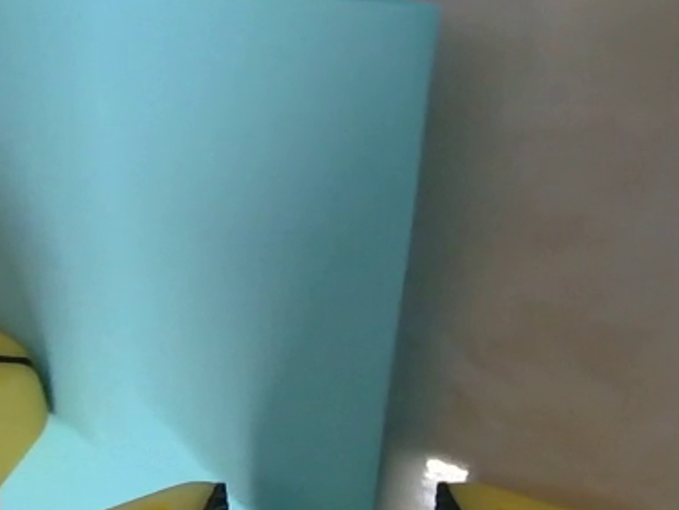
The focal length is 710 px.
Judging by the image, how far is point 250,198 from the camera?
0.098 meters

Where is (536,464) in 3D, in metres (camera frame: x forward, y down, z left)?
(0.090, 0.026, -0.025)

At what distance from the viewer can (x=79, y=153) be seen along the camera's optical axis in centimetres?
11.5

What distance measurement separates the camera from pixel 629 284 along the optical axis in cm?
7.9

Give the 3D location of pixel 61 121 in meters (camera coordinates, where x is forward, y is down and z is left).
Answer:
(0.116, -0.022, 0.046)

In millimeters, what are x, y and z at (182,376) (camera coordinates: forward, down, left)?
(114, 20, 25)

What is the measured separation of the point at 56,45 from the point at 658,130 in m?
0.089

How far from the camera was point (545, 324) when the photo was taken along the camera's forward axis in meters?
0.085

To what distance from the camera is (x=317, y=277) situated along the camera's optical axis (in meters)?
0.096

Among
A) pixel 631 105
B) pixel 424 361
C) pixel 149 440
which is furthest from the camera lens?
pixel 149 440

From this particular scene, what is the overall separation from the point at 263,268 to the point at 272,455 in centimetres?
3.0

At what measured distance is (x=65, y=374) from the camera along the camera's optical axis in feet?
0.445

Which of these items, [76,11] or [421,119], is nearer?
[421,119]

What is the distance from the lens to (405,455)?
0.328 ft

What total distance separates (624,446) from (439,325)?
0.086 ft

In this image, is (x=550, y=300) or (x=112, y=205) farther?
(x=112, y=205)

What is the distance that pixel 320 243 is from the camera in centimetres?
9.5

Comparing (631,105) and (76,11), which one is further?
(76,11)

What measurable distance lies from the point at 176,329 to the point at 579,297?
0.062 metres

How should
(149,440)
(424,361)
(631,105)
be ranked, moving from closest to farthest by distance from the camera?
(631,105) < (424,361) < (149,440)

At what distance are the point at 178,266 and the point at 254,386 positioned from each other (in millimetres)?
22

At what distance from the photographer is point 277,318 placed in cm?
10.1
